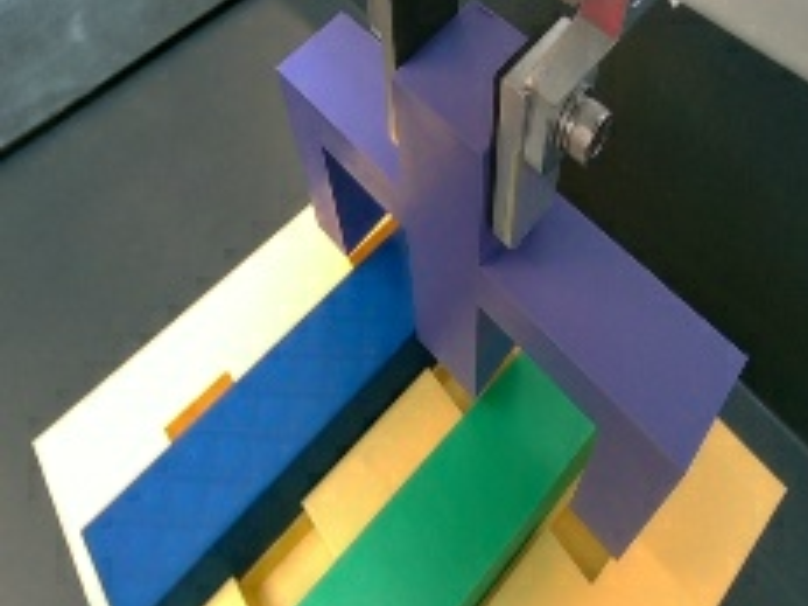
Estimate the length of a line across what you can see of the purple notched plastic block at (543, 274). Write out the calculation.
Actual size ≈ 15.3 cm
Endpoints: (332, 27), (694, 449)
Apparent size = √((694 - 332)² + (449 - 27)²) = 556 px
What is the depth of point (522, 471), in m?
0.201
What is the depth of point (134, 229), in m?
0.361
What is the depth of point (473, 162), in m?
0.125
